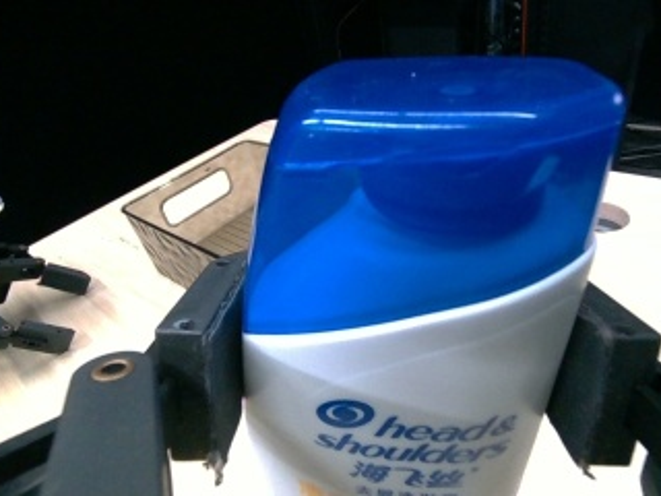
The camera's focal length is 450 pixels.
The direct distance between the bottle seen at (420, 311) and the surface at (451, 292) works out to 0.5 centimetres.
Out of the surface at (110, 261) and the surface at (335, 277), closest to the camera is the surface at (335, 277).
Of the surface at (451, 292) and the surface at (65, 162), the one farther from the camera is the surface at (65, 162).
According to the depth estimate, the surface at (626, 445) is 7.1 centimetres from the camera.
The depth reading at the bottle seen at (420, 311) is 6.3 centimetres.
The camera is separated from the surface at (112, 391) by 6.1 centimetres.
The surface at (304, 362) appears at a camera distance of 6.9 centimetres.
